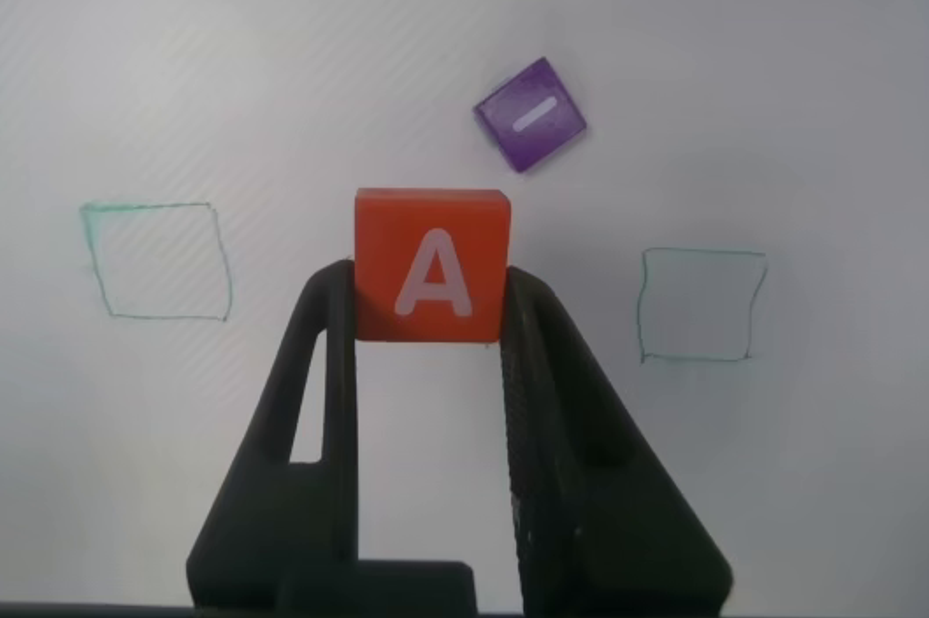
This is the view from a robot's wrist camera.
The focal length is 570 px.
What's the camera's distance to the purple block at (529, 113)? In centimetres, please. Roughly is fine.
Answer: 20 centimetres
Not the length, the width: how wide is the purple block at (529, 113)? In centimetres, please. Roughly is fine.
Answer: 3 centimetres
